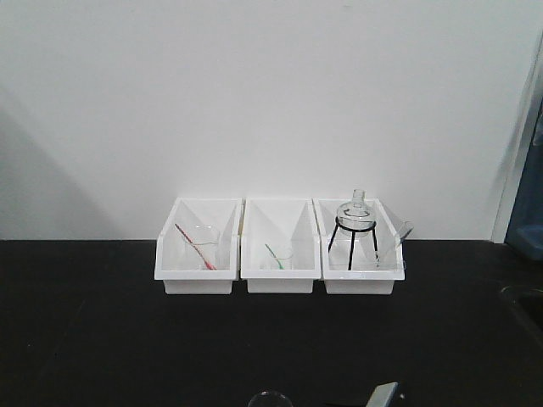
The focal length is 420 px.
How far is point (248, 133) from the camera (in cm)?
92.0
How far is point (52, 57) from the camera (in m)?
0.85
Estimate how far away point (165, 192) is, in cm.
97.0
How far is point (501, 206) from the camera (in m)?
0.98
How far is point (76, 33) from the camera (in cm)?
83.4
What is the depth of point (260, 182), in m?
0.97
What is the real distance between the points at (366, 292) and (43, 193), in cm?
76.1
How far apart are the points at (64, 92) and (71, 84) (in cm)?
2.4
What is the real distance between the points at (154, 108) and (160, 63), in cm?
9.4
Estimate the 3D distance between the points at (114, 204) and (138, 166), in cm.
12.3
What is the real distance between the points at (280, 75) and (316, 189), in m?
0.27
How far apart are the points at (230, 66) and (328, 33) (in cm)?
20.9
